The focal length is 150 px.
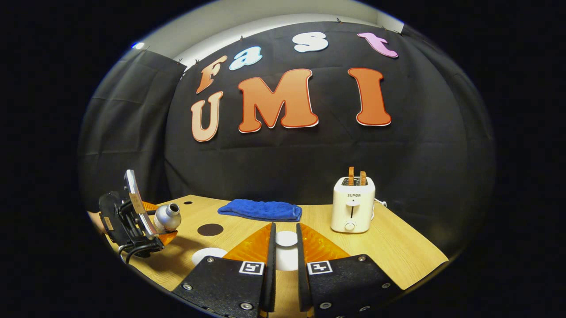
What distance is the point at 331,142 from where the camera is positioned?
1.813 feet

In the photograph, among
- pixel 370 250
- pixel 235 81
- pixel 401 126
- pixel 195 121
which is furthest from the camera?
pixel 195 121

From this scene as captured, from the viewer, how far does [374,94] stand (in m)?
0.42

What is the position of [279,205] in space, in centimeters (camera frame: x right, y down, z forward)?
(-0.8, 17.8, 69.0)

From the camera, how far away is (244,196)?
2.514 feet

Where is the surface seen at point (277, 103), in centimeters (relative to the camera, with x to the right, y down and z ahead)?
(-1.9, -33.6, 56.0)

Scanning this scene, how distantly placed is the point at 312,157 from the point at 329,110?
0.763 feet

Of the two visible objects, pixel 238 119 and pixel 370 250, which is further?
pixel 238 119

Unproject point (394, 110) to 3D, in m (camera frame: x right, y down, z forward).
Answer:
(0.464, -0.291, 0.409)

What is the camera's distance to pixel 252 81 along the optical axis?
55.7 centimetres

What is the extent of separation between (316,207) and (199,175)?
727 millimetres

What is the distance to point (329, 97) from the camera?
0.49m

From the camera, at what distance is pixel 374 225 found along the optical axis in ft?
1.36

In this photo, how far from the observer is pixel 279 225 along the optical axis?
0.53 metres

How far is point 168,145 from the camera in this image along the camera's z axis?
866mm

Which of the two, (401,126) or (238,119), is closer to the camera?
(401,126)

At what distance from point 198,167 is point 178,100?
0.63 m

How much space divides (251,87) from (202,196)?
2.669 ft

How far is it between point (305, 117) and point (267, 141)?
20.2 cm

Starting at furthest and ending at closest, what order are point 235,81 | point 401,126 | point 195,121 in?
point 195,121
point 235,81
point 401,126

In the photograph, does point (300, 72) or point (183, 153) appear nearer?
point (300, 72)

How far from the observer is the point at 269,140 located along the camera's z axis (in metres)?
0.63

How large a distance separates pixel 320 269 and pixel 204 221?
25.40 inches
